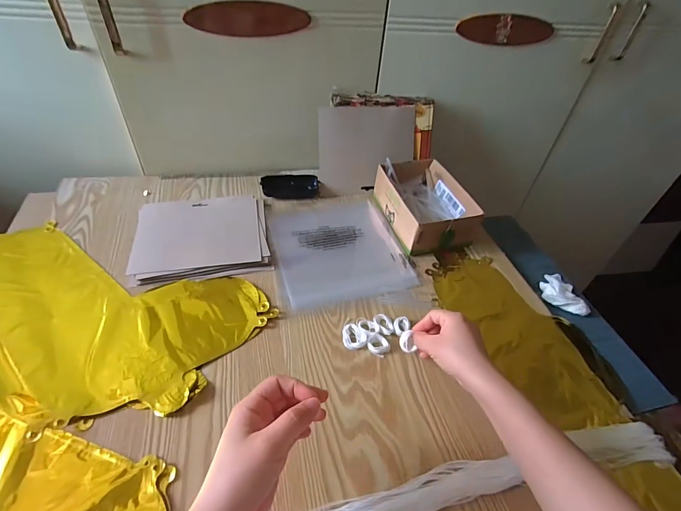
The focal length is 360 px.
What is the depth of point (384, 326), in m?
0.494
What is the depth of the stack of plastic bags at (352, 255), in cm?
61.0
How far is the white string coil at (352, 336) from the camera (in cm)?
47.4
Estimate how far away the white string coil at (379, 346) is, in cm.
47.4
